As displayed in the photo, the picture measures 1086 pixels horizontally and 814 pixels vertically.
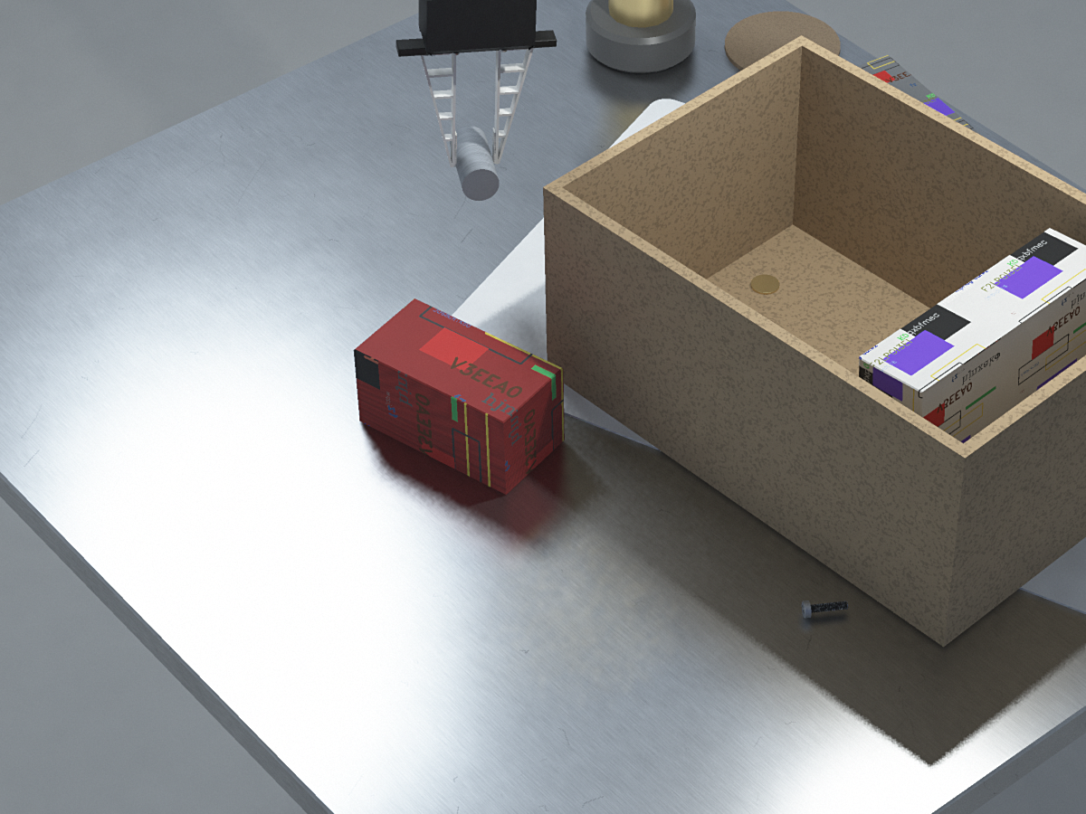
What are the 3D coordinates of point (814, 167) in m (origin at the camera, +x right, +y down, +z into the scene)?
(0.204, -0.180, 2.115)

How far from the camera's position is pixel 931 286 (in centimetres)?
207.8

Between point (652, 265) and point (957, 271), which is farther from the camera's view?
point (957, 271)

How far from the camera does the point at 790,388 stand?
1831 mm

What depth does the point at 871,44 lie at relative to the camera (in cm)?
351.7

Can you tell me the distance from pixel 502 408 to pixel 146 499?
260mm

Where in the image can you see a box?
(460, 395)

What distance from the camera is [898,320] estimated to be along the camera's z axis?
2082mm

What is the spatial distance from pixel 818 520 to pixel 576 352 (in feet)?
0.769

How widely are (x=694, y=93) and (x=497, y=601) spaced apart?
0.594 metres

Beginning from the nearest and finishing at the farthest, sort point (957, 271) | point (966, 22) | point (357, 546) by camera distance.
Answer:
point (357, 546)
point (957, 271)
point (966, 22)

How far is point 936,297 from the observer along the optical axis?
6.824 feet

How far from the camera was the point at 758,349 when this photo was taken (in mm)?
1837

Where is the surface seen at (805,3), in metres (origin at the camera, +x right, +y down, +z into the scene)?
(0.336, -0.516, 3.588)

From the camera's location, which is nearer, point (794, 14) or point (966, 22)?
point (794, 14)

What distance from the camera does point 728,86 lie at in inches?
79.55

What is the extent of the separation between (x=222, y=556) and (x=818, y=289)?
504 millimetres

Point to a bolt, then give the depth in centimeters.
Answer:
[822, 607], 186.3 centimeters

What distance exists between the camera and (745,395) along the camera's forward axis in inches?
73.79
